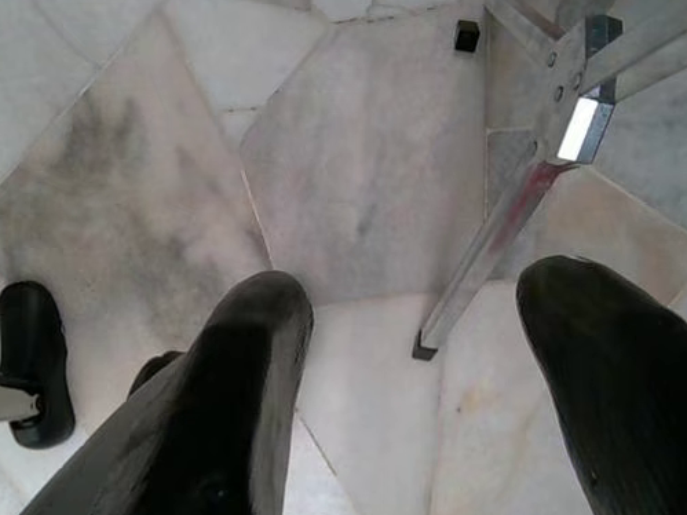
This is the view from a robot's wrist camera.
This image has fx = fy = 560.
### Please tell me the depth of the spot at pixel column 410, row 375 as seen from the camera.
64.7 cm

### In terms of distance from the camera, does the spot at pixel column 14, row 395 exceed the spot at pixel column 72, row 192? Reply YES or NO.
NO

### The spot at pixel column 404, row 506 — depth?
65.6 cm

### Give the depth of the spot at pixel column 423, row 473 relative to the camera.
65.4 cm

